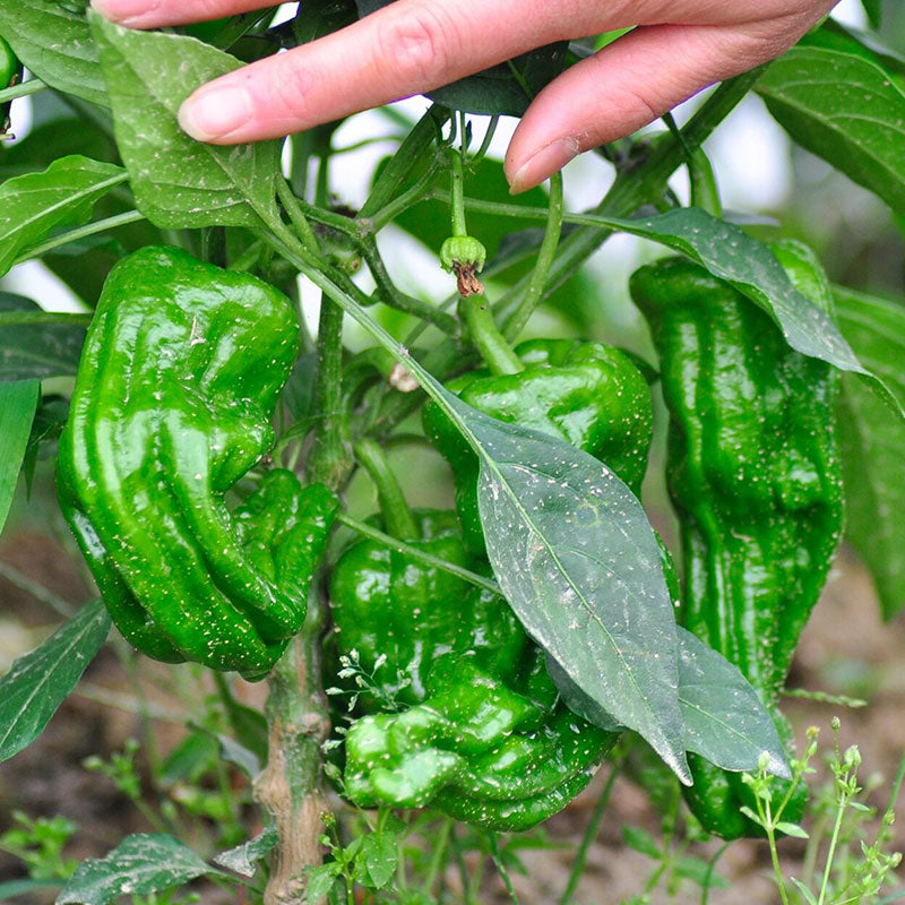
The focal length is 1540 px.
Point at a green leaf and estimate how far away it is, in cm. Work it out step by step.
Pixel: (580, 571)
Edge pixels: (434, 381), (689, 778)
Span in pixels = √((689 - 434)² + (778 - 381)²) = 472 px
Real span ≈ 8.3 cm
Distance = focal length · real span / span in pixels = 1540 · 8.3 / 472 = 27.1 cm
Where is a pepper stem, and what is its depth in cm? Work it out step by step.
Pixel: (387, 491)
Edge pixels: (362, 437), (410, 540)
Span in pixels = √((410 - 362)² + (540 - 437)²) = 114 px
Real span ≈ 2.4 cm
Distance = focal length · real span / span in pixels = 1540 · 2.4 / 114 = 32.4 cm
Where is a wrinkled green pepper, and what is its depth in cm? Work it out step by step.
Pixel: (743, 482)
Edge pixels: (757, 830), (775, 247)
Span in pixels = √((775 - 757)² + (830 - 247)²) = 583 px
Real span ≈ 12.8 cm
Distance = focal length · real span / span in pixels = 1540 · 12.8 / 583 = 33.8 cm
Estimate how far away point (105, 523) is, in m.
0.261
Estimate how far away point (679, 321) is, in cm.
33.7
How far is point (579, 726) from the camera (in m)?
0.295
